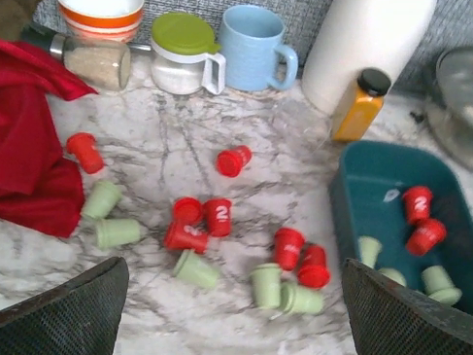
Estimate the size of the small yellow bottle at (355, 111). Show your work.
True size ≈ 10.8 cm
Opposite edges: (337, 140), (381, 72)
Size in pixels = √((381 − 337)² + (140 − 72)²) = 81 px
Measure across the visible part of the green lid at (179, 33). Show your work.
True size ≈ 8.2 cm
Opposite edges: (152, 33), (213, 33)
Size in pixels = 213 − 152 = 61 px
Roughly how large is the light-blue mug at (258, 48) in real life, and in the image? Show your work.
True size ≈ 11.9 cm
Opposite edges: (258, 6), (258, 89)
Size in pixels = 89 − 6 = 83 px
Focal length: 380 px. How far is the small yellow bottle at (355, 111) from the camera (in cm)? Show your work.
Depth = focal length × true size ÷ size in pixels = 380 × 10.8 ÷ 81 = 50.7 cm
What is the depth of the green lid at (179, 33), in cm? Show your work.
Depth = focal length × true size ÷ size in pixels = 380 × 8.2 ÷ 61 = 51.1 cm
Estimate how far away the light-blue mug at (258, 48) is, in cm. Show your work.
Depth = focal length × true size ÷ size in pixels = 380 × 11.9 ÷ 83 = 54.5 cm
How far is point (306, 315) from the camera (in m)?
0.42
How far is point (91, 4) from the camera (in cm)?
54.4
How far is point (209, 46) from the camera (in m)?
0.50
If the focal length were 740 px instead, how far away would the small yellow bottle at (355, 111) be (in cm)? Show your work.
Depth = focal length × true size ÷ size in pixels = 740 × 10.8 ÷ 81 = 98.7 cm
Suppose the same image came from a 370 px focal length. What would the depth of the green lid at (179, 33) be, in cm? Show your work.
Depth = focal length × true size ÷ size in pixels = 370 × 8.2 ÷ 61 = 49.7 cm
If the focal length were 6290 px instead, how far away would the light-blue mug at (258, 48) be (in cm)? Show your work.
Depth = focal length × true size ÷ size in pixels = 6290 × 11.9 ÷ 83 = 901.8 cm
